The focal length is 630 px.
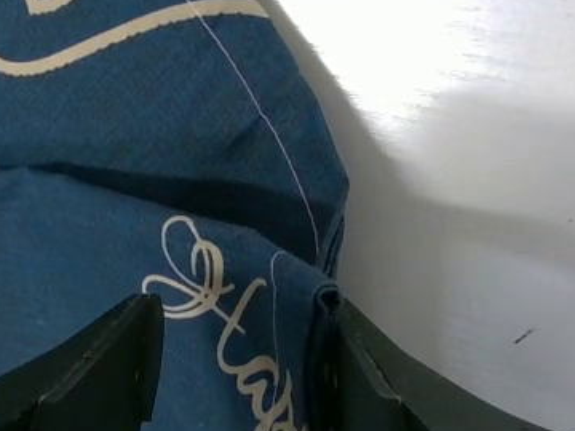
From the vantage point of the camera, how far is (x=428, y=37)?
0.520 feet

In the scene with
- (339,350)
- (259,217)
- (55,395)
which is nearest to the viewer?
(55,395)

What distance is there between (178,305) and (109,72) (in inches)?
2.70

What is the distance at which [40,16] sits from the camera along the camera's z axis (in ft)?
0.599

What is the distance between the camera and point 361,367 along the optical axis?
3.89 inches

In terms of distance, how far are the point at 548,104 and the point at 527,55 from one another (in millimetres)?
13

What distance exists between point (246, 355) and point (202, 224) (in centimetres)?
3.5

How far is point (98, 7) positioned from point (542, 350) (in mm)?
152

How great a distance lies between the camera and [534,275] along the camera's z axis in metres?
0.163

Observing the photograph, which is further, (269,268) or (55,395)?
(269,268)

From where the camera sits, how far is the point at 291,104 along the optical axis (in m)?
0.161

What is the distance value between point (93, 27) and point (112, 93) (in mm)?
19

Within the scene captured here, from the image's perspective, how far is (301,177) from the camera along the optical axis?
0.534ft

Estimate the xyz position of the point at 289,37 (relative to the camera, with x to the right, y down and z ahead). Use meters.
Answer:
(0.001, -0.048, 0.172)

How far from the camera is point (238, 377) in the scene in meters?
0.161

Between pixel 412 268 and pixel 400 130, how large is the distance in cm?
3.9

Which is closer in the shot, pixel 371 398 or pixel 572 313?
pixel 371 398

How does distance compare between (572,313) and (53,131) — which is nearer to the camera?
(572,313)

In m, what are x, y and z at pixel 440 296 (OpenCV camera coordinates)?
(0.042, 0.022, 0.174)

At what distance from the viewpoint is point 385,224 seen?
175 mm

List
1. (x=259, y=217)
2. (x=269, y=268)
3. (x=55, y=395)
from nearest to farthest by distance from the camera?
(x=55, y=395)
(x=269, y=268)
(x=259, y=217)

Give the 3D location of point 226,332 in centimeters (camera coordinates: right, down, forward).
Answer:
(-1.6, 3.0, 16.1)

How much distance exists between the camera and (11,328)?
0.711ft
